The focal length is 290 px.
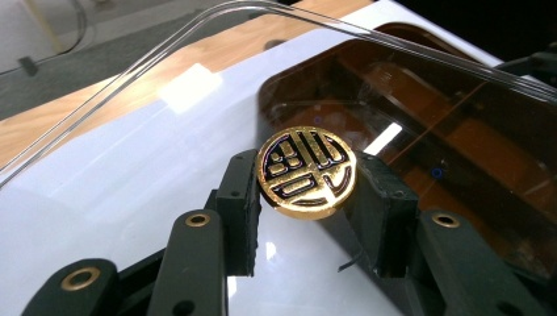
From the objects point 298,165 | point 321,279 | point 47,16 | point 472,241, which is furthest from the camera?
point 47,16

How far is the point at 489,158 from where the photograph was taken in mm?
320

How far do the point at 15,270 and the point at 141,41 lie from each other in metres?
1.415

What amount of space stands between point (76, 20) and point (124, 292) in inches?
63.39

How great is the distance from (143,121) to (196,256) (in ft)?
0.930

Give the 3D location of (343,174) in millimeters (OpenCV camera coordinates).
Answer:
(21, 5, 94)

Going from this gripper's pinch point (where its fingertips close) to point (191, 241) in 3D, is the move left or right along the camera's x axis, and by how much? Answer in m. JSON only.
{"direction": "left", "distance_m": 0.029}

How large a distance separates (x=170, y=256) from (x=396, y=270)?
0.193ft

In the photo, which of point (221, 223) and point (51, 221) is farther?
point (51, 221)

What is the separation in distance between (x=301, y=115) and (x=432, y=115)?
170mm

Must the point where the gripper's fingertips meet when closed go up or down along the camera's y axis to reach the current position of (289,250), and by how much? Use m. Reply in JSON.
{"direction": "down", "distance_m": 0.071}

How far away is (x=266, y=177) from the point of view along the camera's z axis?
9.5cm

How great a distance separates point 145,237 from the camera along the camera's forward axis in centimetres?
23.7

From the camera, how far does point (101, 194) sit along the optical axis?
255mm

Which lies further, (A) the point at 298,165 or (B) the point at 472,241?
(A) the point at 298,165

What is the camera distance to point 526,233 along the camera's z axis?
9.97 inches

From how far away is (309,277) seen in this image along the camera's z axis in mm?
231

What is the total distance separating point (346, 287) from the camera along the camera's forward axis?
22.9 centimetres

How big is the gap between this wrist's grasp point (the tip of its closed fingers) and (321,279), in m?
0.150

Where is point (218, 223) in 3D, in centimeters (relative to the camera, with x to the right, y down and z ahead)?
(-1.5, 1.6, 6.9)

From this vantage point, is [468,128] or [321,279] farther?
[468,128]

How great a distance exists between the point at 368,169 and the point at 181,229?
0.058 metres

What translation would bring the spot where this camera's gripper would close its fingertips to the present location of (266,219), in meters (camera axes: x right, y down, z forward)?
(-0.021, 0.047, 0.142)

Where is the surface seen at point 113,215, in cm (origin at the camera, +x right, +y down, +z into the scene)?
(-14.3, 4.9, 24.5)

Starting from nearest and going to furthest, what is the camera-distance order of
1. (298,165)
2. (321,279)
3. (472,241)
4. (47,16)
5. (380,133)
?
(472,241), (298,165), (321,279), (380,133), (47,16)

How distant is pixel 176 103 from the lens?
1.060 feet

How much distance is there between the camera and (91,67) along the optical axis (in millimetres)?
1247
